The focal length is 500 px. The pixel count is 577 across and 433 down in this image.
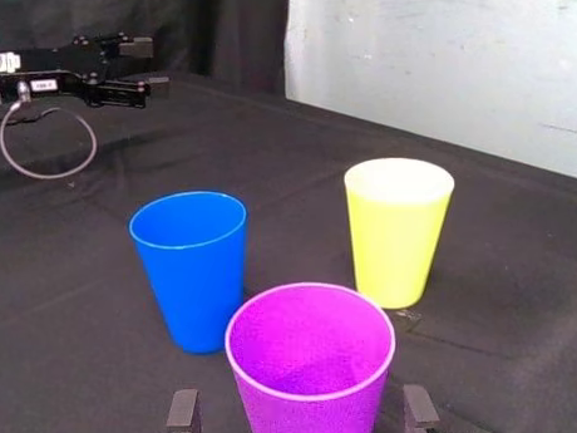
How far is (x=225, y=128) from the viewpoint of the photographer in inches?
25.49

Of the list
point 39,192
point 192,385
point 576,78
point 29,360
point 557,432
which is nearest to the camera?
point 557,432

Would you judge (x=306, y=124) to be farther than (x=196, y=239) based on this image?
Yes

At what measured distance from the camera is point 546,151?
2.448ft

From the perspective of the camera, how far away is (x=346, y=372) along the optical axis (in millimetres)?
220

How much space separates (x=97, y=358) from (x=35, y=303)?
0.274 feet

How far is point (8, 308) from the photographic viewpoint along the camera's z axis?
13.14 inches

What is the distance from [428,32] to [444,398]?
717mm

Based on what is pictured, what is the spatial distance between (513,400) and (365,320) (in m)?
0.11

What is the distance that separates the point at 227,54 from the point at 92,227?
2.229 ft

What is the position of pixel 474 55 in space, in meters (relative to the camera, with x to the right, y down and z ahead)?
(0.286, -0.246, 0.786)

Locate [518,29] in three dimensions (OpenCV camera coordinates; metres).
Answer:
(0.325, -0.263, 0.725)

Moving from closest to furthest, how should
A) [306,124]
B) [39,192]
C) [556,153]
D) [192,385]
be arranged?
[192,385], [39,192], [306,124], [556,153]

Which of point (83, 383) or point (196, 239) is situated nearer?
point (83, 383)

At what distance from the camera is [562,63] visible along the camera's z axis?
693mm

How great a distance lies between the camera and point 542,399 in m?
0.25

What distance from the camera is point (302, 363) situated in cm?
22.3

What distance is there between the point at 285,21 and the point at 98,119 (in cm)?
42.3

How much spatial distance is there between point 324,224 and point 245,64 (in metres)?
0.68

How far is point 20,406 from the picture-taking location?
0.26 m

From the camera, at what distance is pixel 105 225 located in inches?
17.10

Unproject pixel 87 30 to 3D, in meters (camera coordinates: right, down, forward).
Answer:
(-0.345, -0.317, 0.847)
